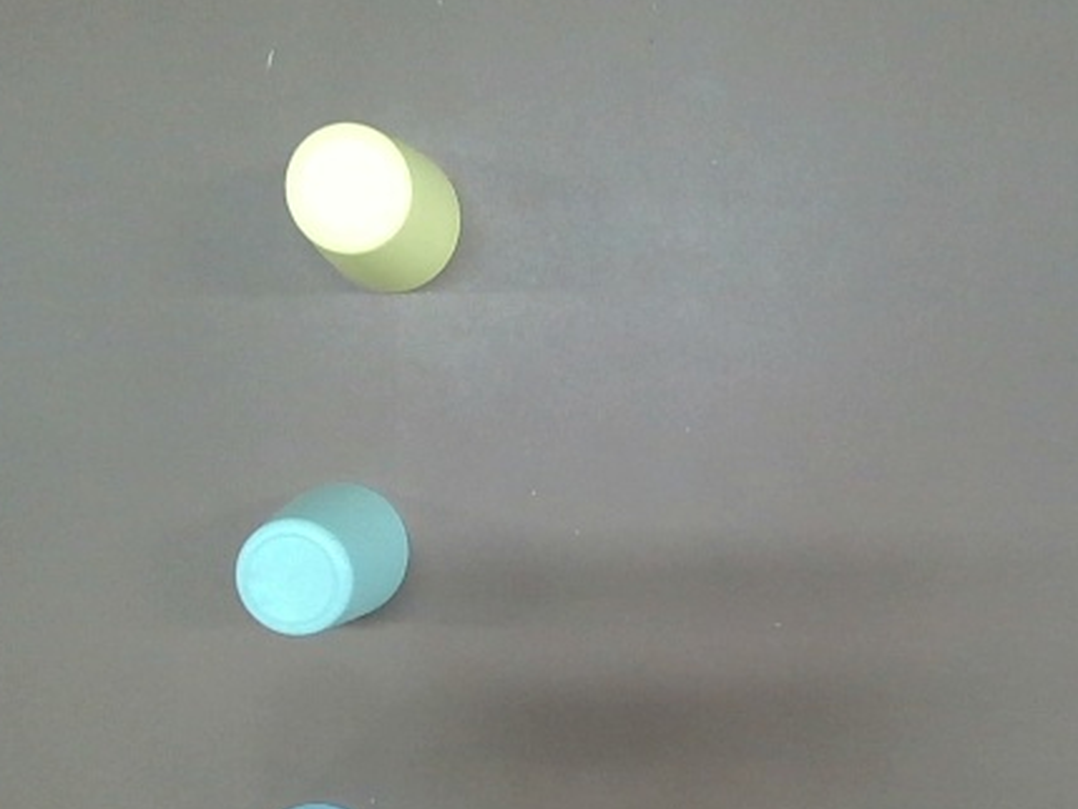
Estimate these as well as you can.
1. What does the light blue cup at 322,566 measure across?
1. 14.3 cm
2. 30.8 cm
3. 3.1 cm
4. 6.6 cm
4
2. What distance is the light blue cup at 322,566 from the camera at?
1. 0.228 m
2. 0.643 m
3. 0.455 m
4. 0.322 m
3
